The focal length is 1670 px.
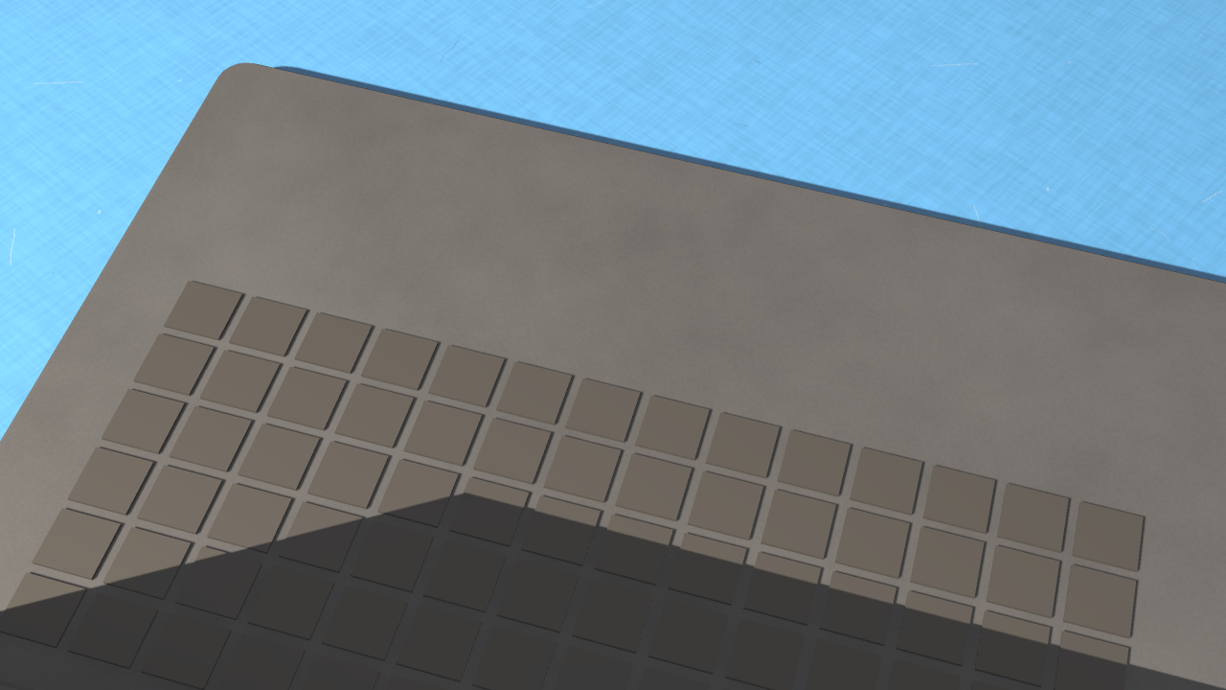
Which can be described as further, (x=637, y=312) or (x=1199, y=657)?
(x=637, y=312)

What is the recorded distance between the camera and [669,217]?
483mm

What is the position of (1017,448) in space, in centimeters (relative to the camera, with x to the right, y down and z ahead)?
(10.6, 2.7, 43.9)

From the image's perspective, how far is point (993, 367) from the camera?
17.87 inches

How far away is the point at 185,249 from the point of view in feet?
1.547

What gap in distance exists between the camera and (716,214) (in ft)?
1.588

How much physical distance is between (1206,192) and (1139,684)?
0.177 metres

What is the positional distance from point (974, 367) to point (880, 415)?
0.031 metres

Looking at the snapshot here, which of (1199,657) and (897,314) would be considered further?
(897,314)

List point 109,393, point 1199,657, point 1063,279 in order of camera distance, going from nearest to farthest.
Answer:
point 1199,657 → point 109,393 → point 1063,279

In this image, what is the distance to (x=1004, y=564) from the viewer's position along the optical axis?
0.417m

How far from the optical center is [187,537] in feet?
1.370

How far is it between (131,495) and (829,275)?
19.8 cm

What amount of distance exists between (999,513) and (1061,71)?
17.8cm

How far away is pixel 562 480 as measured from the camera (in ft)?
1.406

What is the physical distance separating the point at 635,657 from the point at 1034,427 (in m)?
0.126

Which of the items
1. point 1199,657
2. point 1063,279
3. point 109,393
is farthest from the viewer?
point 1063,279

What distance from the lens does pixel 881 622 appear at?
1.335 feet

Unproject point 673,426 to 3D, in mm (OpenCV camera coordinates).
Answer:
(16, 22, 439)

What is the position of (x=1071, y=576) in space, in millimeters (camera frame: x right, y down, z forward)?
(114, 58, 416)

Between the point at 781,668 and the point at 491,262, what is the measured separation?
144mm

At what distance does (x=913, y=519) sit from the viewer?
425 millimetres

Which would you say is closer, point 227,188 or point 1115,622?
point 1115,622
